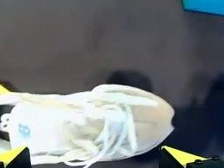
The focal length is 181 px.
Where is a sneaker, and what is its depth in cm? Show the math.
Position in the image: (68, 125)
Edges: (64, 94), (70, 166)
Size in pixels = √((70 − 64)² + (166 − 94)²) = 72 px
True size ≈ 7.9 cm
Distance = focal length × true size ÷ size in pixels = 181 × 7.9 ÷ 72 = 19.9 cm
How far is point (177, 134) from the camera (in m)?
0.27
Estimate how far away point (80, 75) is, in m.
0.28
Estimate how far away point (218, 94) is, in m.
0.27
